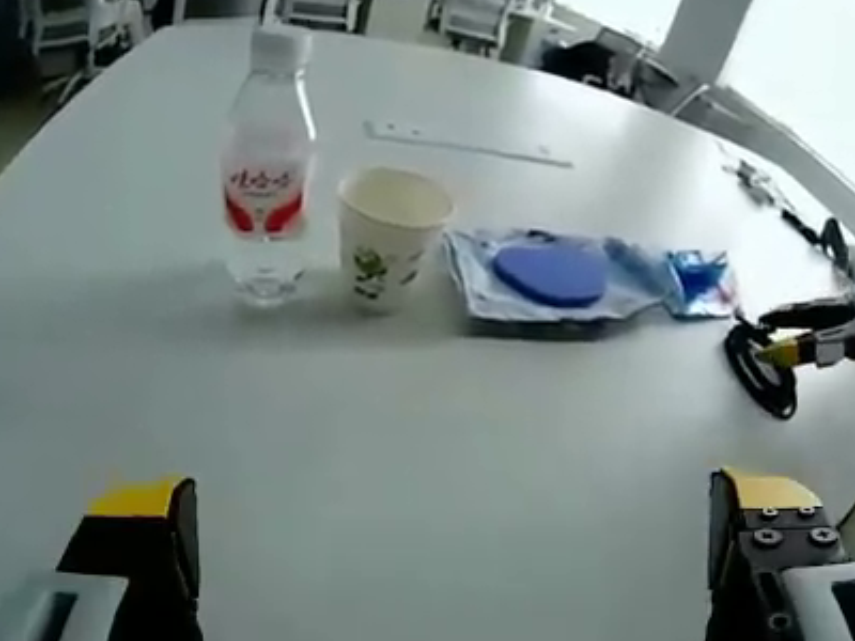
Rotate the picture 90 degrees clockwise. Does the paper cup end up below or above the blue wipes pack?

Above

Does the blue wipes pack lie within pixel columns width / 2 to width?

Yes

When the paper cup and the blue disc are slid together sideways, which edge of the paper cup makes contact, right or left?

Right

If the camera faces along -z, as in OpenGL, which would have the smaller z coordinate, the paper cup or the blue wipes pack?

The blue wipes pack

